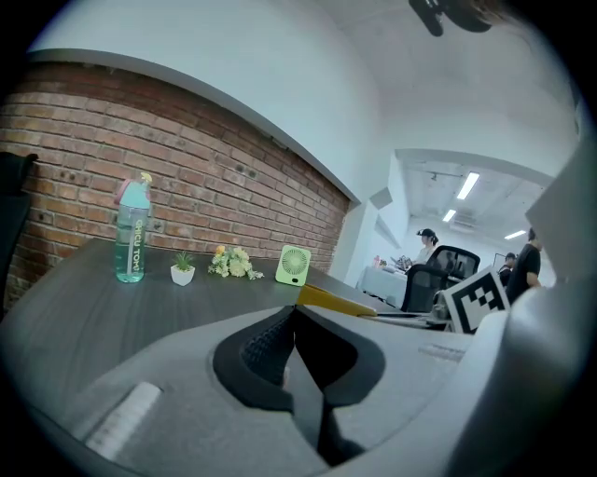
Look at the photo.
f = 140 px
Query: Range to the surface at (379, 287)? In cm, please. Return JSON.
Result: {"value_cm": 163}
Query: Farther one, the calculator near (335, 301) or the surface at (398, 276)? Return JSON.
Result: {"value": "surface at (398, 276)"}
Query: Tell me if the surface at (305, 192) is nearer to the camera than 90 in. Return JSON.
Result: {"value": true}
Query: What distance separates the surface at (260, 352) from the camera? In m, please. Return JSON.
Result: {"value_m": 0.06}
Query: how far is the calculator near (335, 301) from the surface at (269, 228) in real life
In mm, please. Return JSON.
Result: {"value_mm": 656}
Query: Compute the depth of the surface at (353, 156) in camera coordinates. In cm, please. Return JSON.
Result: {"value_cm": 101}
